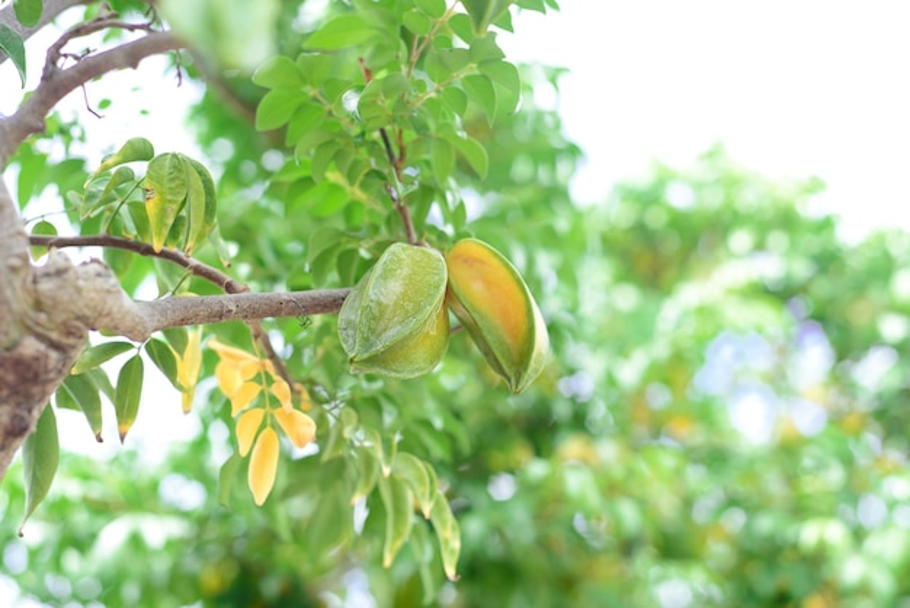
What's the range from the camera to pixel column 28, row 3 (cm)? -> About 90.8 centimeters.
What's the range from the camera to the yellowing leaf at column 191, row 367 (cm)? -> About 104.5 centimeters.
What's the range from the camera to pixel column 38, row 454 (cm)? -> About 91.7 centimeters.
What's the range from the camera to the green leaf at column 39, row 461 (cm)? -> About 91.7 centimeters.
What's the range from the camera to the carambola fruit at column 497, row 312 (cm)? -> About 89.8 centimeters.
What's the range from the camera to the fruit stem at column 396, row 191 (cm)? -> About 103.2 centimeters.
